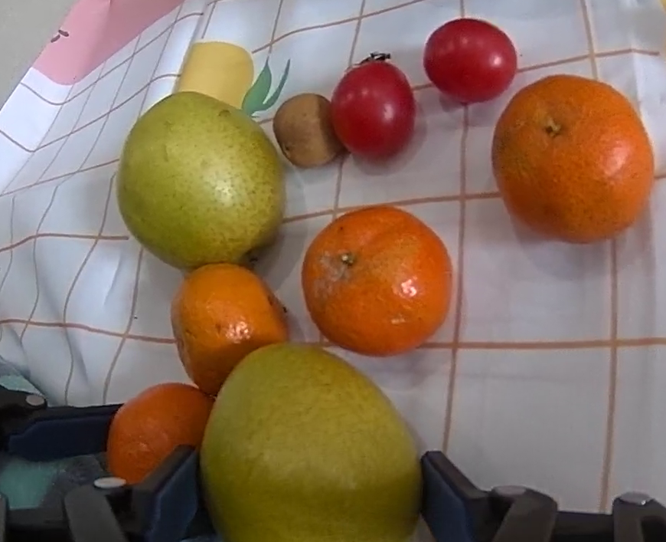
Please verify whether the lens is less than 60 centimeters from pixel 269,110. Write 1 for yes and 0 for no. 1
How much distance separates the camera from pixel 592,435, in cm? Around 14 centimeters
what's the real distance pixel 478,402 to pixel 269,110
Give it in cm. Around 16 centimeters
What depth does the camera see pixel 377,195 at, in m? Around 0.20 meters
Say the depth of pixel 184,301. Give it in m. Around 0.19 meters
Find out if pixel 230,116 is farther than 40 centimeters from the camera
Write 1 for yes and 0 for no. 0
